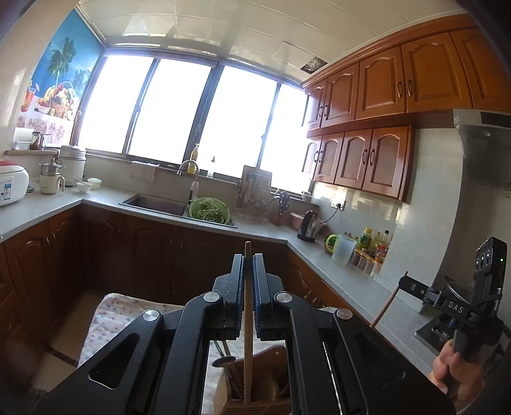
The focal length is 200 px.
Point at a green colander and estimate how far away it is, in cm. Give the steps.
Position in the image: (209, 211)
Edge pixels: (190, 206), (230, 213)
Apparent size = √((230 − 190)² + (213 − 206)²) = 41 px
Physical size ≈ 30.3 cm
Distance = focal length × physical size / apparent size = 200 × 30.3 / 41 = 147.8 cm
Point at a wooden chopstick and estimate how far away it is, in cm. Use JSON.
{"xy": [247, 345], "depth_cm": 9.9}
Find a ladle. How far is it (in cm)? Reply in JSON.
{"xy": [224, 362], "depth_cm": 19.8}
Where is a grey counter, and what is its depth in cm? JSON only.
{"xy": [109, 197], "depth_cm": 112.4}
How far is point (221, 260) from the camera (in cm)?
124.5
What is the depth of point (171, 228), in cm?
112.3
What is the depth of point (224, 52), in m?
1.467
